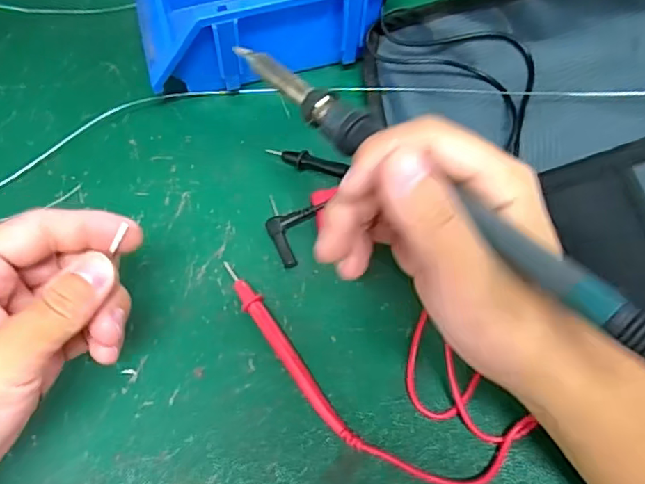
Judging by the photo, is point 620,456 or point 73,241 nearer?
point 73,241

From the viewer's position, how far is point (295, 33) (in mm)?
391

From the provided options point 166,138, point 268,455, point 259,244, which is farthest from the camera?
point 166,138

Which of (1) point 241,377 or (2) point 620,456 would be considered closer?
(2) point 620,456

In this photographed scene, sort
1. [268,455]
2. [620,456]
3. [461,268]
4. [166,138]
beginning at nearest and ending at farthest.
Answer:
[461,268] < [620,456] < [268,455] < [166,138]

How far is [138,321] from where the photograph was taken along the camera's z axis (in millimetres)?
323

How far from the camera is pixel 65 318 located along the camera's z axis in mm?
211

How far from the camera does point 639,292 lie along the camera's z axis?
0.29m

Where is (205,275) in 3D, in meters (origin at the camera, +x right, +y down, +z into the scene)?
(-0.073, 0.021, 0.335)

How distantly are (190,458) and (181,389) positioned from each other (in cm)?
3.7

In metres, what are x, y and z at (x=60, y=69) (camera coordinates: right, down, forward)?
(-0.213, -0.141, 0.416)

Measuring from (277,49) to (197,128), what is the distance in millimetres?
85

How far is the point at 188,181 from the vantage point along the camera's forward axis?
0.37m

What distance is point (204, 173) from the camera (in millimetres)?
372

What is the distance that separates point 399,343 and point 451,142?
14.2 centimetres

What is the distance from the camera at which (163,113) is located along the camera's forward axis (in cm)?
39.4

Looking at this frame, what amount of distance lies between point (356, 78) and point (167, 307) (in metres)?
0.22

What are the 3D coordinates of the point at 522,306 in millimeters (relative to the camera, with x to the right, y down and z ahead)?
(72, 23, 213)

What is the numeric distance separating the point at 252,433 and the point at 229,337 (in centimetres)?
5.4

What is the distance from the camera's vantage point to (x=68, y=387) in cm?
30.2

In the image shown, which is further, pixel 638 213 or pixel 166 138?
pixel 166 138

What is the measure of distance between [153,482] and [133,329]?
0.09m

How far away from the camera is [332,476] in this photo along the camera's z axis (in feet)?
0.94
